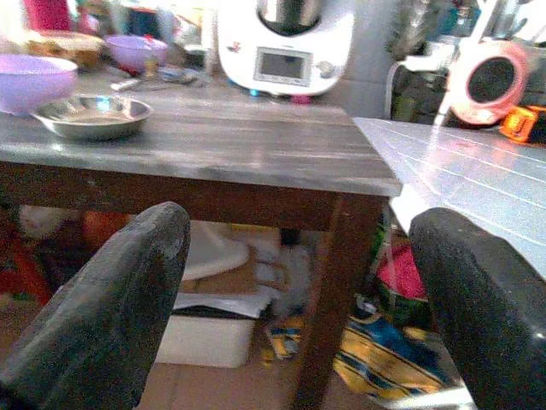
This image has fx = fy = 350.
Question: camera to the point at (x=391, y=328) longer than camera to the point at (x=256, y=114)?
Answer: Yes.

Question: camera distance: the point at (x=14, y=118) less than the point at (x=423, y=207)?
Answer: No.

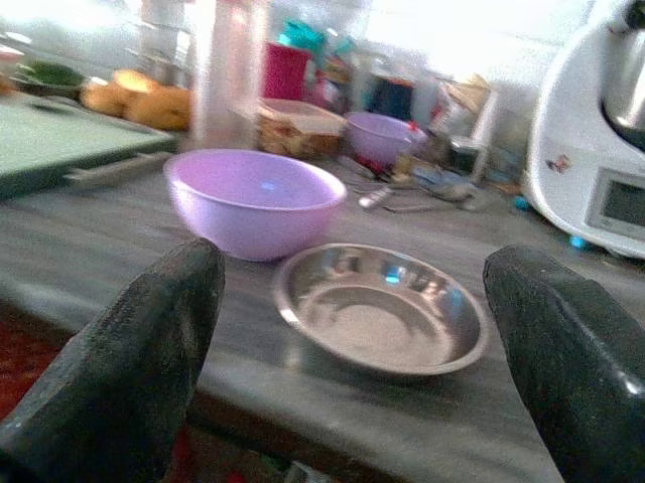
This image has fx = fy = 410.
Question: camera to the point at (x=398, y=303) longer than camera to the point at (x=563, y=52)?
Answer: No.

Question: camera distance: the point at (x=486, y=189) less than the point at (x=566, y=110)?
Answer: No.

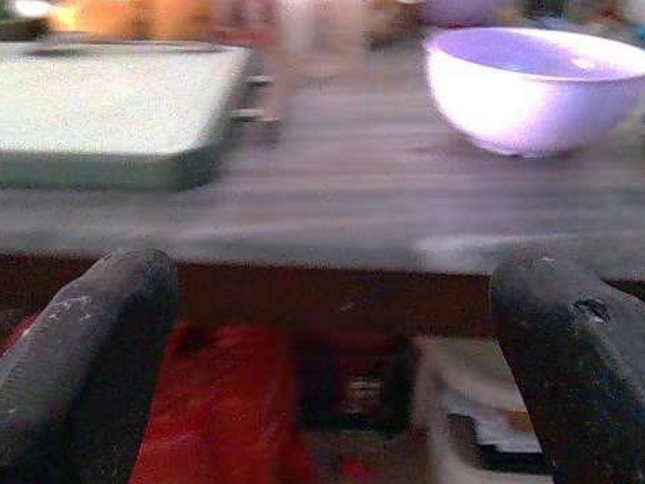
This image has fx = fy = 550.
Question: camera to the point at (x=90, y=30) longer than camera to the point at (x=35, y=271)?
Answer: Yes.

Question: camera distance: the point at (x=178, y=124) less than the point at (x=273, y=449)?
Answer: Yes.

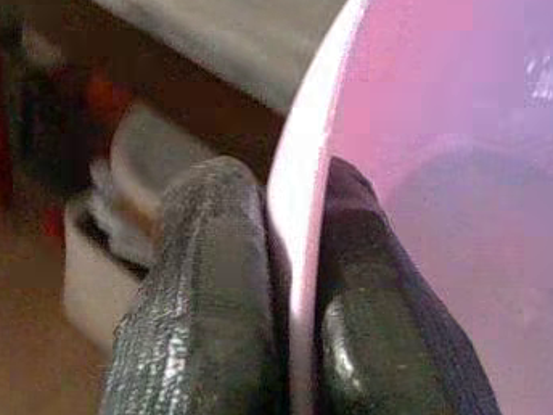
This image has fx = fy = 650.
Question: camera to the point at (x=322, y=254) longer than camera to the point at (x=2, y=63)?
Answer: No.

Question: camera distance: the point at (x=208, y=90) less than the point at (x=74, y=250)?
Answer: Yes.

